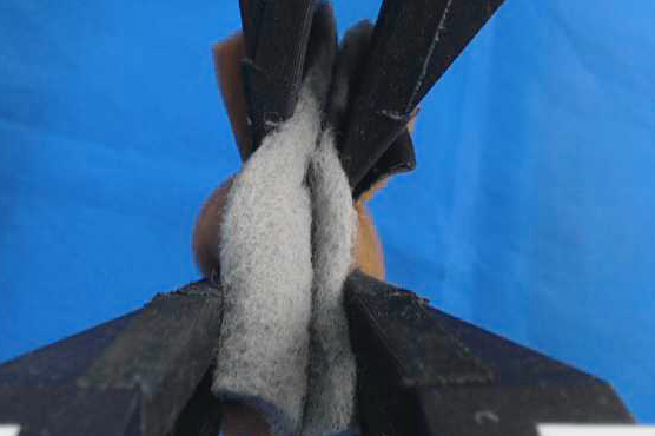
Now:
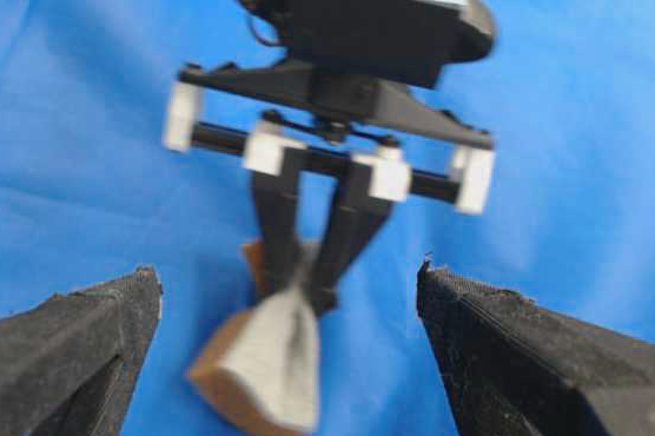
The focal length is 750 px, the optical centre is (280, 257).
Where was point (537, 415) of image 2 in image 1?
on the gripper
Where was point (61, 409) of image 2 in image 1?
on the gripper
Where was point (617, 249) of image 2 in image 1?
out of view
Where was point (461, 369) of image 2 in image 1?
on the gripper
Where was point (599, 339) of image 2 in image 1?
on the gripper
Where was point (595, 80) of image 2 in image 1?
out of view
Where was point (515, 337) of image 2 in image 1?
on the gripper
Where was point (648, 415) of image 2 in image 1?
on the gripper
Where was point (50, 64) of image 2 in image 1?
out of view
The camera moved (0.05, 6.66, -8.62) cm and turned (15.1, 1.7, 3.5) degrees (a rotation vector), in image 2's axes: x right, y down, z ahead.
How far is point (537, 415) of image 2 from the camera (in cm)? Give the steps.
Same point in image 1: it moves with the camera, so can't triangulate
Depth by eye ≈ 10.3 cm
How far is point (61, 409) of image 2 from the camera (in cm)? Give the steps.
Same point in image 1: it moves with the camera, so can't triangulate
Depth by eye ≈ 13.5 cm
